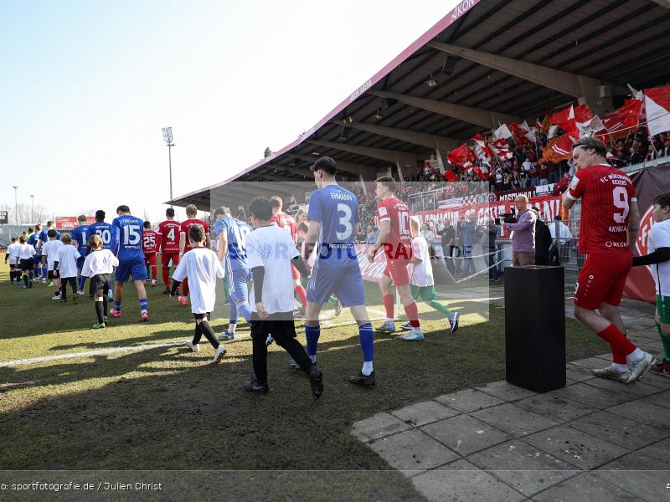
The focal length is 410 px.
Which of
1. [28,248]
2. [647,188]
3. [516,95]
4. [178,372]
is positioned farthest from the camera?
[516,95]

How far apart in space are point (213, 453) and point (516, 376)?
2.68 meters

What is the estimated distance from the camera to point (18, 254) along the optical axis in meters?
15.3

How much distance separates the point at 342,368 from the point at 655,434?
274 centimetres

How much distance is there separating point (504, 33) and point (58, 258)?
14.4 metres

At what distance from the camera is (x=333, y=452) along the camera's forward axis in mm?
2709

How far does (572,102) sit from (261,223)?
720 inches

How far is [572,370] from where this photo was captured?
166 inches

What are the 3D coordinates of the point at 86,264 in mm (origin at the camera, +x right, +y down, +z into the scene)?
(-4314, 240, 7377)

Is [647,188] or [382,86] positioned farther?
[382,86]

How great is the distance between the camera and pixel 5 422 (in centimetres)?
342

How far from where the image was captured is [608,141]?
1318 cm

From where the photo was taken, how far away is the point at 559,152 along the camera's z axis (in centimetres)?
1414

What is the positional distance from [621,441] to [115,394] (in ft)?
13.7

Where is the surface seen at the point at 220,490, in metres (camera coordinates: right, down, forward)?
(-0.64, 1.34, 2.35)

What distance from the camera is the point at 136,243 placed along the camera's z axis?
7950 millimetres

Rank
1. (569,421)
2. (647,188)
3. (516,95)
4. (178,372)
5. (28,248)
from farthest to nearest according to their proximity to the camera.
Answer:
(516,95) > (28,248) > (647,188) > (178,372) > (569,421)

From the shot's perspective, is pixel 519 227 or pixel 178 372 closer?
pixel 178 372

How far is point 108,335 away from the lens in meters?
6.50

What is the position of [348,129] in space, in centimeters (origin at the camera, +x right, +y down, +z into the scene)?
(78, -672, 2283)

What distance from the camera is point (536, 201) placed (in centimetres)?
1184

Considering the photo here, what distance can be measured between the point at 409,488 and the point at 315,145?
2462 centimetres

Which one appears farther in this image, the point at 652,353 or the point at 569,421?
the point at 652,353
